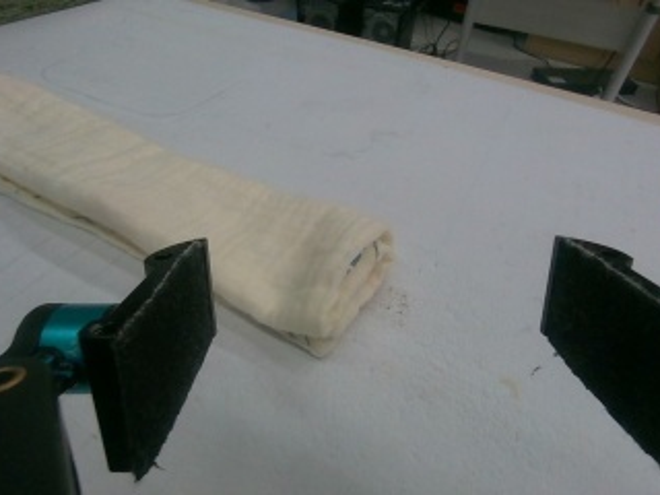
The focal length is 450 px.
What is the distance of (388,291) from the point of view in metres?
0.213

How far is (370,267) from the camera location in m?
0.193

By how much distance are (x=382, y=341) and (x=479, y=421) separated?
0.160 feet

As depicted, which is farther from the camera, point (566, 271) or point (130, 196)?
point (130, 196)

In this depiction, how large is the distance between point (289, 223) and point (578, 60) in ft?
8.138

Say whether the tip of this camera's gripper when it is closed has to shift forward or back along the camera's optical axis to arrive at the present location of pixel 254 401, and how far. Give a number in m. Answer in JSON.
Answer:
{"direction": "forward", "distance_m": 0.057}

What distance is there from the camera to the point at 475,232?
0.820 ft

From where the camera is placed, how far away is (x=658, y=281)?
0.231m

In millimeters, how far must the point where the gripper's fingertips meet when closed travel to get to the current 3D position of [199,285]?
41

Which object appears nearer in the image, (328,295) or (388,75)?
(328,295)

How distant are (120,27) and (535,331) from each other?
46.4cm

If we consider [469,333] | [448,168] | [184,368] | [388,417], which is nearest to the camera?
[184,368]

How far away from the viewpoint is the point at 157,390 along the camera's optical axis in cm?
7.5

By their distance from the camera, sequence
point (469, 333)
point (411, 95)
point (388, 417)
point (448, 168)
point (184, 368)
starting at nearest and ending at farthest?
1. point (184, 368)
2. point (388, 417)
3. point (469, 333)
4. point (448, 168)
5. point (411, 95)

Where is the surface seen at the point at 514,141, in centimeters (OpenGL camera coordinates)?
(13.6, 7.8, -32.8)

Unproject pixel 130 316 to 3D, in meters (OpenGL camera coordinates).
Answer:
(-0.030, -0.011, -0.069)

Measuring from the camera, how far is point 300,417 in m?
0.165

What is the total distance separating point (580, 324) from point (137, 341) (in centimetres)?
8.1

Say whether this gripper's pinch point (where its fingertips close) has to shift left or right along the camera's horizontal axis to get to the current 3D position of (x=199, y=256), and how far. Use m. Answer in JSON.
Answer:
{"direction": "left", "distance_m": 0.037}

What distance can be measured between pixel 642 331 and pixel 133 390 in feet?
0.264

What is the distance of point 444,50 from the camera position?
217.4 centimetres

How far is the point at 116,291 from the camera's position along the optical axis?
20.2 cm

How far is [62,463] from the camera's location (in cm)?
4.4

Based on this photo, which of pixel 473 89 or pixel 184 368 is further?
pixel 473 89

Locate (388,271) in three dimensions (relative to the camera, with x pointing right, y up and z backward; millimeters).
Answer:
(29, -12, -223)

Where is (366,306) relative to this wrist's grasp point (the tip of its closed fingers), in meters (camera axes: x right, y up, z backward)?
(0.007, -0.021, -0.094)

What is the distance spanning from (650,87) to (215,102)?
2473 millimetres
